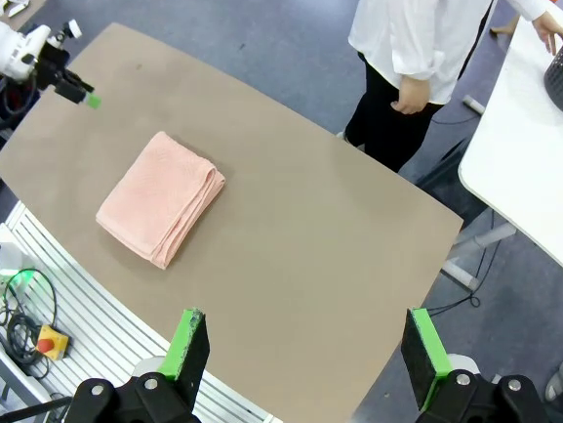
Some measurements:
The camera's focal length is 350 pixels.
Along the viewing direction, how far away is the towel at (162, 194)? Seen from the camera, the towel at (162, 194) lies at a depth of 721 mm.
Which is at a greater distance from the camera, the worktop at (301, 260) or the spot at (156, 101)? Ranking the worktop at (301, 260) and the spot at (156, 101) by depth, the farther comes out as the spot at (156, 101).
The spot at (345, 121) vs the spot at (88, 233), which is nearer the lens? Depth-wise, of the spot at (345, 121) and the spot at (88, 233), the nearer is the spot at (88, 233).
